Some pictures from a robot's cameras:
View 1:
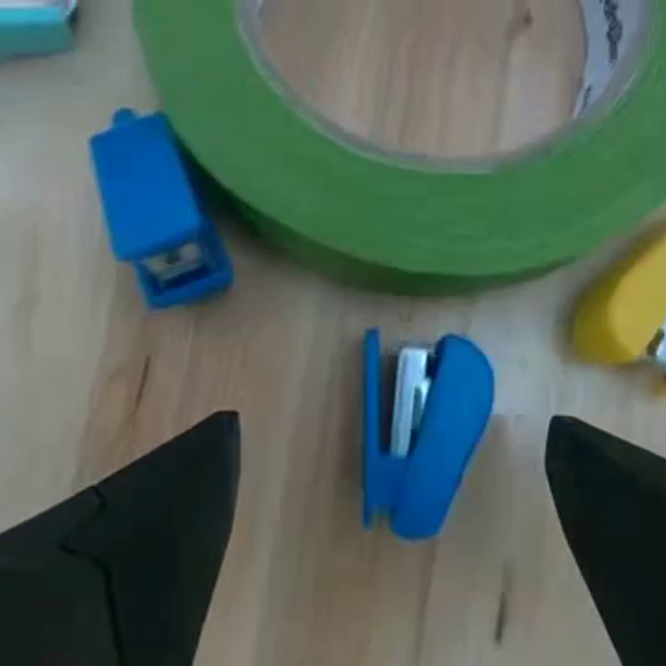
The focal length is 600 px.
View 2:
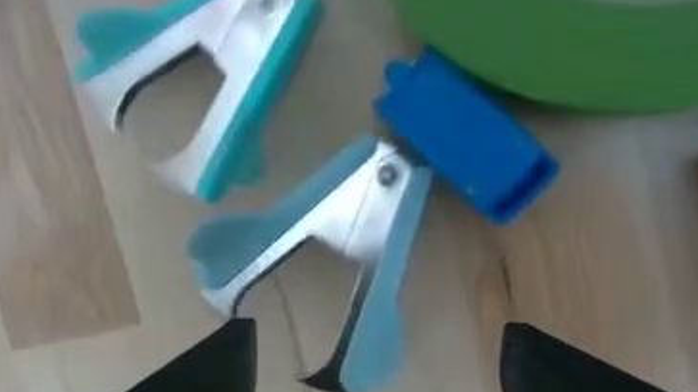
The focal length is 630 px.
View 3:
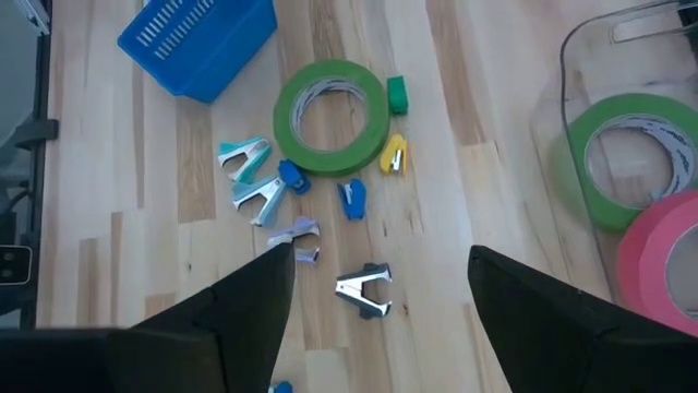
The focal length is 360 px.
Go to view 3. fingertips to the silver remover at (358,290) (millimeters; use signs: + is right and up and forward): -4, -139, +183
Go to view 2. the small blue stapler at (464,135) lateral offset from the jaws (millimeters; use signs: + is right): +16
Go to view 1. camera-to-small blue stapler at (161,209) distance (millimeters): 107
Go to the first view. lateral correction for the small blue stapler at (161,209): left
